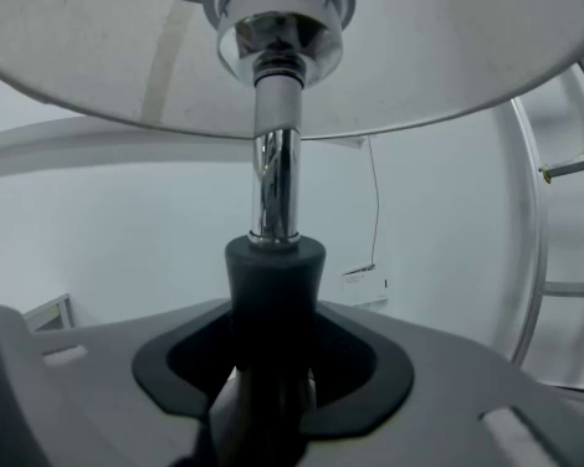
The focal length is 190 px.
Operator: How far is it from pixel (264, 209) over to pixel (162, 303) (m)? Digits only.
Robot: 0.84
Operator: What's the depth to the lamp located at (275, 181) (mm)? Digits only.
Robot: 73
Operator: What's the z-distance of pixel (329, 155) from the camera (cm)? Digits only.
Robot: 98
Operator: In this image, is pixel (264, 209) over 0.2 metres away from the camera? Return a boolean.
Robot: False
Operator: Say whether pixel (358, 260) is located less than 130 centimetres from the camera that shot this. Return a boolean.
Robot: True
